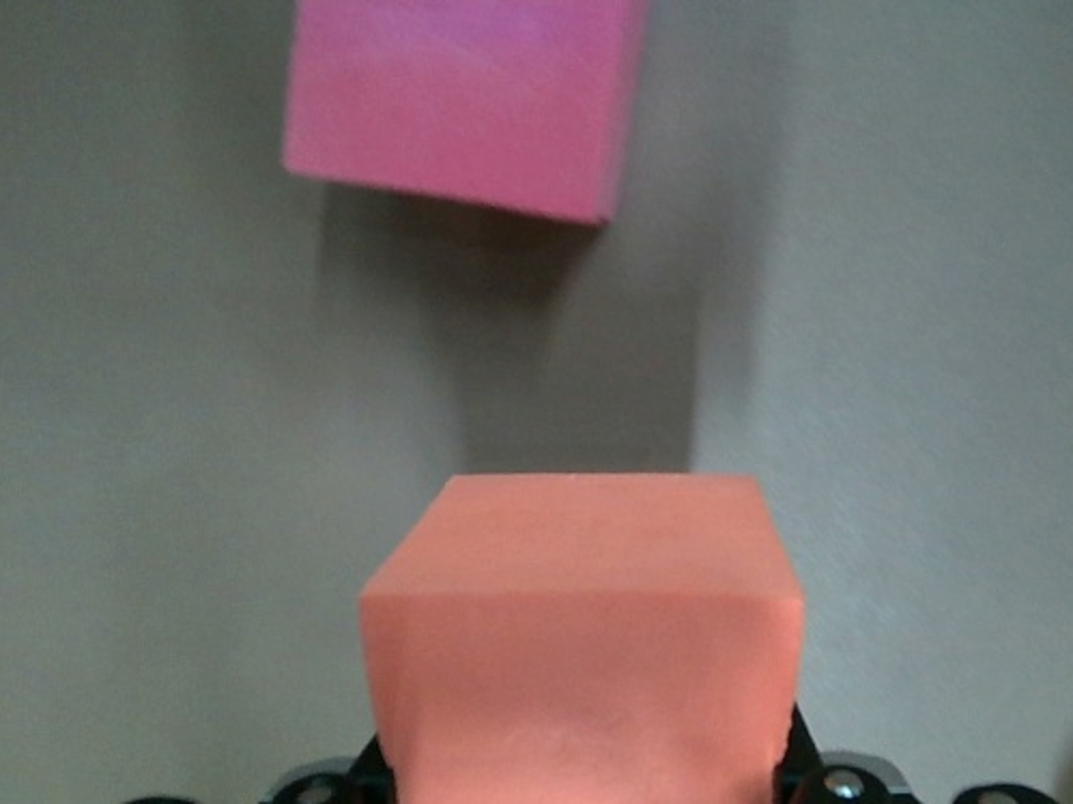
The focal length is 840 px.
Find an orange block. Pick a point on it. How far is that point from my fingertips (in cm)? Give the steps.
Where the fingertips would meet: pixel (601, 701), depth ≈ 16.4 cm
Orange block: pixel (581, 637), depth ≈ 10.8 cm
Forward = object depth − fingertip depth = 10.8 − 16.4 = -5.6 cm
Right of the fingertips ≈ 0.1 cm
Down from the fingertips ≈ -2.9 cm
Distance = √(forward² + right² + down²) = √((-5.6)² + 0.1² + (-2.9)²) = 6.3 cm
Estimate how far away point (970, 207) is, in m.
0.214
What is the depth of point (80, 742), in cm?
24.7
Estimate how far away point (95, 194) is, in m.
0.212
